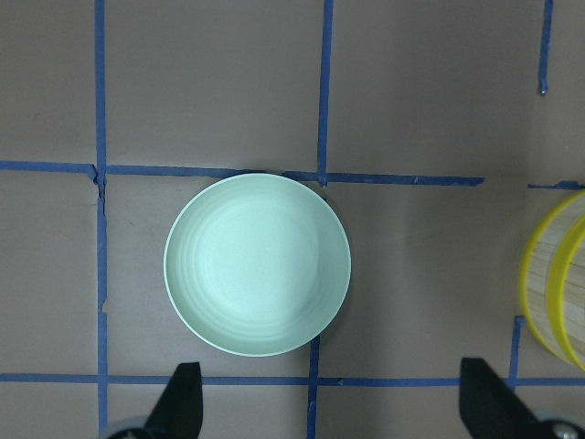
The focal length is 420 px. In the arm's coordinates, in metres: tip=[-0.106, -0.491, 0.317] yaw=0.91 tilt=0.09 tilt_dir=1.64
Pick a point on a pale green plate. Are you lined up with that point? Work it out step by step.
Pale green plate: at (259, 261)
Spot straight below the gripper: (290, 256)
Error right in the image ≈ -0.036 m
Error up in the image ≈ -0.005 m
Image right, in the arm's axes = (cos(yaw), sin(yaw)) = (cos(0.91), sin(0.91)) = (0.614, 0.790)
Image up, in the arm's axes = (-sin(yaw), cos(yaw)) = (-0.790, 0.614)
Move = error right × image right + error up × image up = -0.036 × (0.614, 0.790) + (-0.005) × (-0.790, 0.614) = (-0.018, -0.032) m
Target = tip + move = (-0.106, -0.491) + (-0.018, -0.032) = (-0.124, -0.523) m
Length of the move = √((-0.018)² + (-0.032)²) = 0.037 m
Lined up (within 0.02 m)? 0.037 ≥ 0.02, so no
